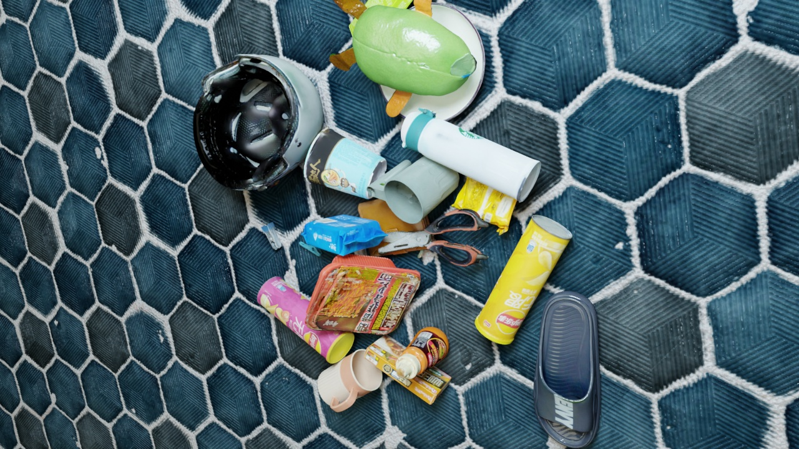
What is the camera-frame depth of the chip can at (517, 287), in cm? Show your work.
Opposite edges: (555, 220), (489, 339)
Actual size across the view ≈ 22.1 cm
Size in pixels = sqrt((555 - 489)^2 + (339 - 220)^2) = 136 px
Focal length ≈ 570 px
Distance = focal length * actual size / size in pixels = 570 * 22.1 / 136 = 92.6 cm
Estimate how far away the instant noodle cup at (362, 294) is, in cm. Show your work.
Opposite edges: (311, 294), (414, 294)
Actual size across the view ≈ 18.6 cm
Size in pixels = 414 - 311 = 103 px
Distance = focal length * actual size / size in pixels = 570 * 18.6 / 103 = 102.9 cm
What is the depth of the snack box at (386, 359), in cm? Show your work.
Opposite edges: (371, 343), (441, 392)
Actual size across the view ≈ 15.8 cm
Size in pixels = sqrt((441 - 371)^2 + (392 - 343)^2) = 85 px
Distance = focal length * actual size / size in pixels = 570 * 15.8 / 85 = 106.0 cm
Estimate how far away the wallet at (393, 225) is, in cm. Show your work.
Opposite edges: (360, 217), (427, 217)
Actual size across the view ≈ 12.2 cm
Size in pixels = 427 - 360 = 67 px
Distance = focal length * actual size / size in pixels = 570 * 12.2 / 67 = 103.8 cm
